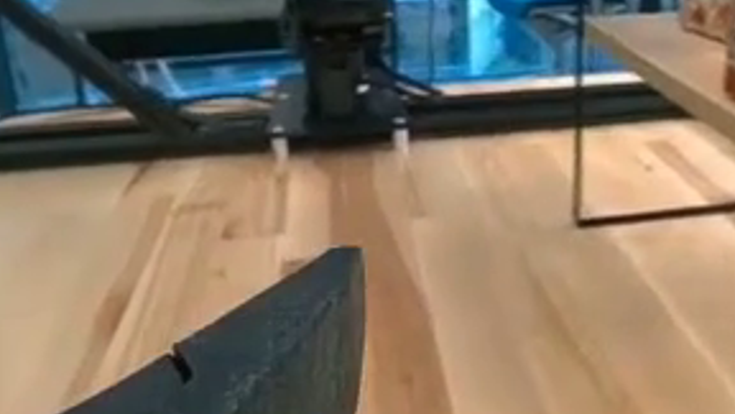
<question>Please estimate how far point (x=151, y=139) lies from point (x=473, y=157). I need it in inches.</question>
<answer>Close to 11.4 inches.</answer>
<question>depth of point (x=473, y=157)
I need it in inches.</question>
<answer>I'd estimate 28.2 inches.</answer>
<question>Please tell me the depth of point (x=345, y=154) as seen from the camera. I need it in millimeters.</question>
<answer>It's roughly 745 millimeters from the lens.</answer>
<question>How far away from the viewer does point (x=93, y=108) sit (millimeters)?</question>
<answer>Around 862 millimeters.</answer>
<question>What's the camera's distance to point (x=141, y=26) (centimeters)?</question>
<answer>Depth: 109.6 centimeters.</answer>
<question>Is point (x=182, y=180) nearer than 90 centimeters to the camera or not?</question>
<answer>yes</answer>
